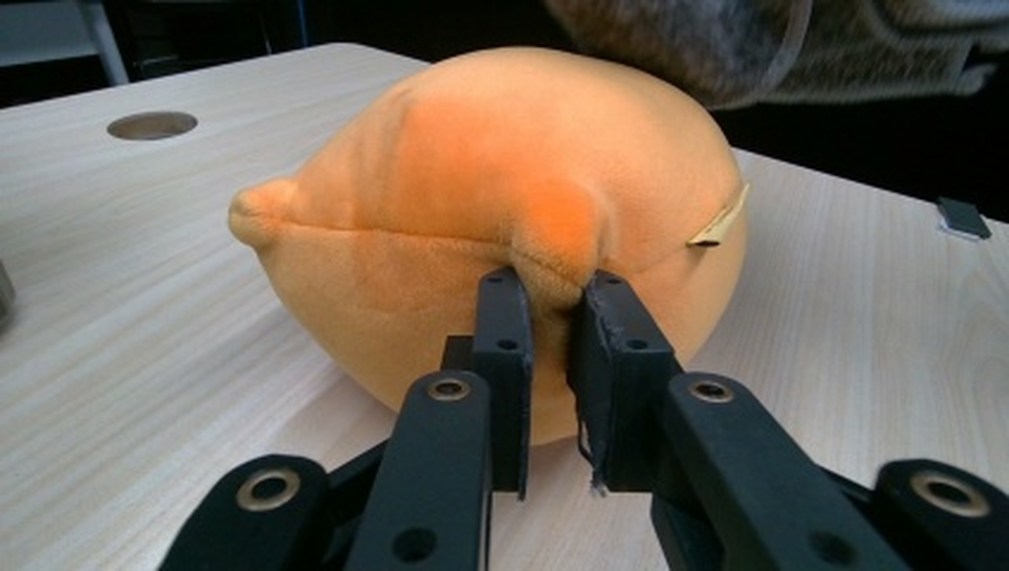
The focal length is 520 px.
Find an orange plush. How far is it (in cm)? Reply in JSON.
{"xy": [534, 160], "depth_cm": 12.3}
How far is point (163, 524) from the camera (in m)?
0.133
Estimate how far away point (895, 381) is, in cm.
20.1
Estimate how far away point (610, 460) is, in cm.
7.8
